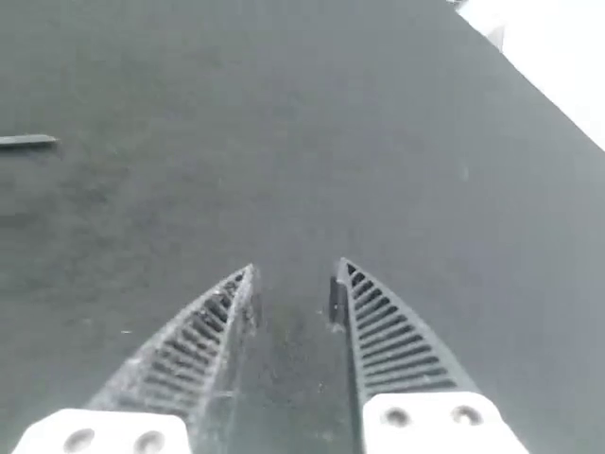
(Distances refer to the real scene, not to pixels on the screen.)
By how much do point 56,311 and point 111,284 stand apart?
2.2cm

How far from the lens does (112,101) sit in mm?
208

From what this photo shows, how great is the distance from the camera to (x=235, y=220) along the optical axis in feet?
0.72

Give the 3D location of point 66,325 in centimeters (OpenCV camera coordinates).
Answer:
(-9.2, 4.2, 17.2)

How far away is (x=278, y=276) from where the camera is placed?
0.22m

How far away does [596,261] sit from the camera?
0.36m

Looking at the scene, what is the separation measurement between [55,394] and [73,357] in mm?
14

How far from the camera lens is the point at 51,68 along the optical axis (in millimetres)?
199

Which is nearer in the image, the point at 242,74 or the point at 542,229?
the point at 242,74

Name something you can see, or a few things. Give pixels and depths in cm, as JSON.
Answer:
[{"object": "black cloth table", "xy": [285, 113], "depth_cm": 25.3}]

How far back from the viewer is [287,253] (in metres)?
0.23

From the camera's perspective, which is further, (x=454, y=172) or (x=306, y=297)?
(x=454, y=172)

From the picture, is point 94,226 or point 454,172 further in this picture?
point 454,172

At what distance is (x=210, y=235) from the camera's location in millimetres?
210

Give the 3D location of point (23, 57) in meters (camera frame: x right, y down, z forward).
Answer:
(-0.124, -0.074, 0.195)

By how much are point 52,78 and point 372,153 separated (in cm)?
18.1

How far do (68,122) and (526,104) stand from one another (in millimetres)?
362

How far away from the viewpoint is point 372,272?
9.83 inches
